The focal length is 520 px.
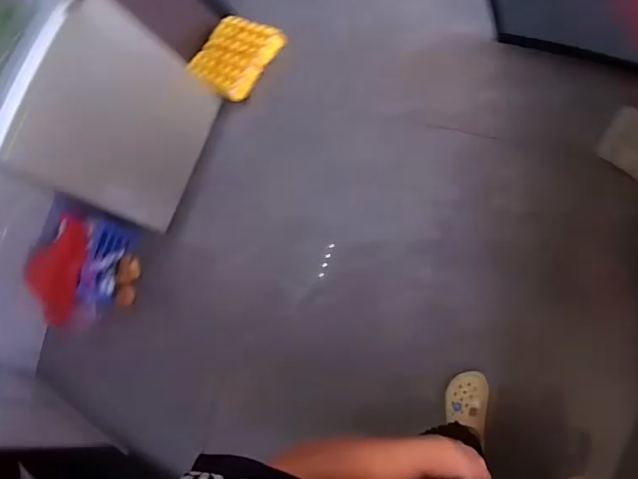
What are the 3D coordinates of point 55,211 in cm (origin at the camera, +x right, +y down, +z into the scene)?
(-106.2, -14.1, 188.0)

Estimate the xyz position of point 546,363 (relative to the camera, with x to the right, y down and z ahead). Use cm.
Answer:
(77.4, 41.6, 160.3)

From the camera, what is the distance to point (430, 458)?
448 millimetres

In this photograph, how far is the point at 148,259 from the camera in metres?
1.867

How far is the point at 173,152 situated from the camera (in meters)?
1.836

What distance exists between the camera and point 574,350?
4.890 feet

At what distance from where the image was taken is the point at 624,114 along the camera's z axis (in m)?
1.256

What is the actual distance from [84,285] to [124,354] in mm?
285

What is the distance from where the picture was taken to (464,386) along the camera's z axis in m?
1.147

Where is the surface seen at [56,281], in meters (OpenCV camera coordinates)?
(-1.033, 0.129, 1.826)

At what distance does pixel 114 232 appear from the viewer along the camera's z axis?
5.986ft

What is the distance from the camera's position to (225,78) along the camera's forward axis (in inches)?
69.67

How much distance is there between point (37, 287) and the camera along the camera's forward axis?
1.835 m
